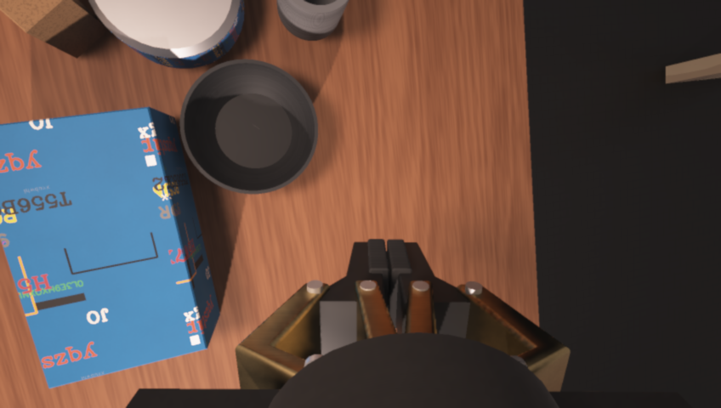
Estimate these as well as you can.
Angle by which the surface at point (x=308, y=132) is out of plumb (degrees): 26
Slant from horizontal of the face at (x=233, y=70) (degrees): 71
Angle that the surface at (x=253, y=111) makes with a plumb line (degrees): 90
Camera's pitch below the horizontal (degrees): 75
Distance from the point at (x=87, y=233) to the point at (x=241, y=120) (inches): 4.5
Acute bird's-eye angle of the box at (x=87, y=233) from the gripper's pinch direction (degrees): 81
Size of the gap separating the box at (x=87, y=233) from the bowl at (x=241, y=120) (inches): 0.3
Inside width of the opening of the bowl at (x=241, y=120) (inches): 3.2
